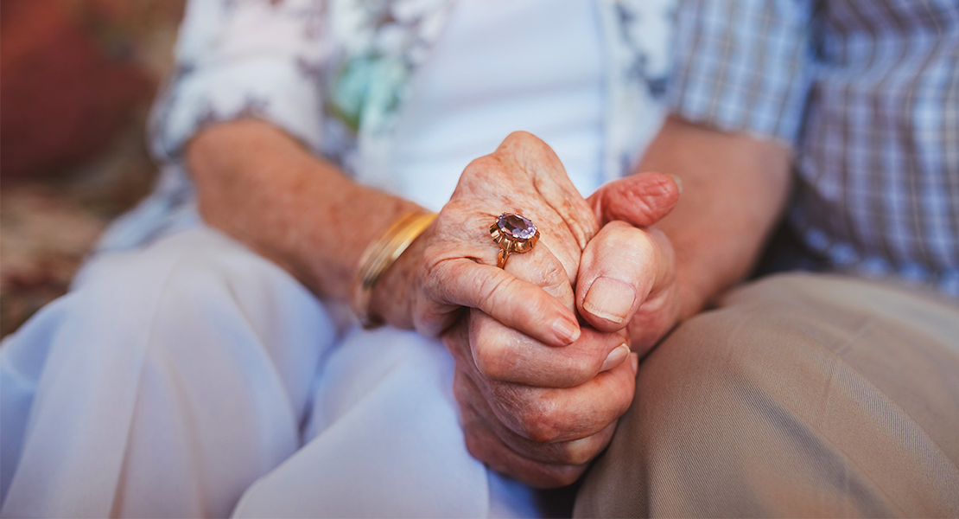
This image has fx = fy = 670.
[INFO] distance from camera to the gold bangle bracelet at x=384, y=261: 37 centimetres
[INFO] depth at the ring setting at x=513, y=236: 28 centimetres
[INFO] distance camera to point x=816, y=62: 52 centimetres
